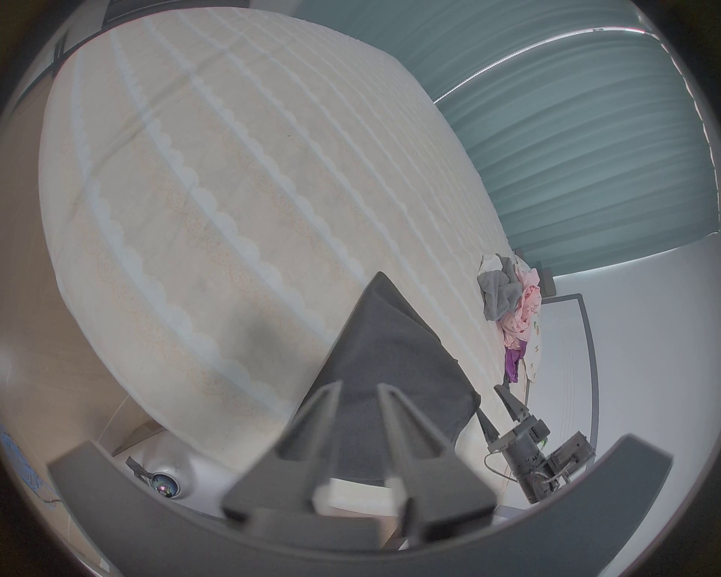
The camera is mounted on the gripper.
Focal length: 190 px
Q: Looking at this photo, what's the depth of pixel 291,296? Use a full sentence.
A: Pixel 291,296 appears at a camera distance of 6.6 inches.
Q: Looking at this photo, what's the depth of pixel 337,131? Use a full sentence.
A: Pixel 337,131 appears at a camera distance of 9.5 inches.
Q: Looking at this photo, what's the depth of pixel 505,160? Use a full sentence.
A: Pixel 505,160 appears at a camera distance of 39.9 inches.
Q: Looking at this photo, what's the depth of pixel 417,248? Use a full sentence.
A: Pixel 417,248 appears at a camera distance of 12.1 inches.
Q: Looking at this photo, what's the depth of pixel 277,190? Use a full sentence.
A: Pixel 277,190 appears at a camera distance of 6.8 inches.
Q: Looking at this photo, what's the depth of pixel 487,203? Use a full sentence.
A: Pixel 487,203 appears at a camera distance of 33.9 inches.
